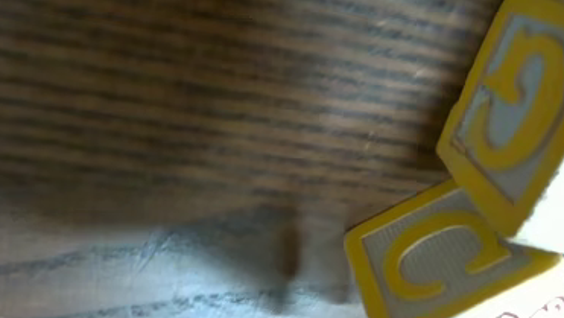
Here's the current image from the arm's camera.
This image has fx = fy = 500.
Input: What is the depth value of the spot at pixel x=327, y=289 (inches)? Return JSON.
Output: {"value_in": 4.0}
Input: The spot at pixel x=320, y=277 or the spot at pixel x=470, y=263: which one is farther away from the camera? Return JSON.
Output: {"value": "spot at pixel x=320, y=277"}
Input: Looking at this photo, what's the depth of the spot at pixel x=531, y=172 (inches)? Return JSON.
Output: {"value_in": 2.6}
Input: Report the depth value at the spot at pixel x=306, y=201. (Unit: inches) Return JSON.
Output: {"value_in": 3.6}
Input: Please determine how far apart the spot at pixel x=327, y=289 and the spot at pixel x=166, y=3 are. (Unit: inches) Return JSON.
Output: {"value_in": 2.4}
